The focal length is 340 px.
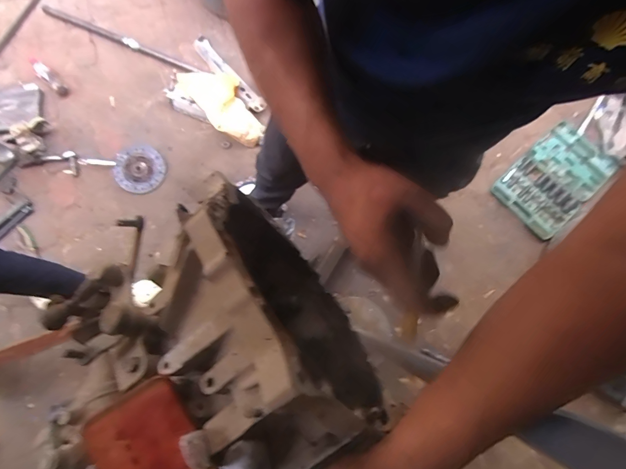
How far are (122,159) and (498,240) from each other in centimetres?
160.0

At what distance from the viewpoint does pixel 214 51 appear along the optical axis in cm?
158.4

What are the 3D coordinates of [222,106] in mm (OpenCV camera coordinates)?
(-382, -535, 1409)

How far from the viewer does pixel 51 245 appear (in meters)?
1.26

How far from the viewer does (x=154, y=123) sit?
4.800 ft

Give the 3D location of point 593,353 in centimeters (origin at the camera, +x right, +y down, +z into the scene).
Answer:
(21.0, 9.0, 26.3)

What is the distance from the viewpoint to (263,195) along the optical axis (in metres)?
1.16

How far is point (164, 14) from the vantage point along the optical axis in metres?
1.67

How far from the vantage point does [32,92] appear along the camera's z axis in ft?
4.64

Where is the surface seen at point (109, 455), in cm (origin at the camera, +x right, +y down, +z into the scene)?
(-16.0, 17.3, 25.9)

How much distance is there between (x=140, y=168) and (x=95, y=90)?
0.45 metres

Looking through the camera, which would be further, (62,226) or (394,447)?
(62,226)

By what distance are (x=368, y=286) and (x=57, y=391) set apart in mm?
1172

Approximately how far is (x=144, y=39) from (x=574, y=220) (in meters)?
2.09

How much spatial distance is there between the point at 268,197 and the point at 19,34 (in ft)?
4.71

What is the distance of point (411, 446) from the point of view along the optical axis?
0.913 feet

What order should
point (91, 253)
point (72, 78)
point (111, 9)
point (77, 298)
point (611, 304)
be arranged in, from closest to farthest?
point (611, 304)
point (77, 298)
point (91, 253)
point (72, 78)
point (111, 9)

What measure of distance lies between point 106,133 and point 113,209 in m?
0.33

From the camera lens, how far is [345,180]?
31.1cm

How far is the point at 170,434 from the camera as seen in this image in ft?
0.89

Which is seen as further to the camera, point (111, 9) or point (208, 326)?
point (111, 9)

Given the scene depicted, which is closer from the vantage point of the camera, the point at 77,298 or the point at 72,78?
the point at 77,298

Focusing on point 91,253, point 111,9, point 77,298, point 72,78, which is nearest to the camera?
point 77,298
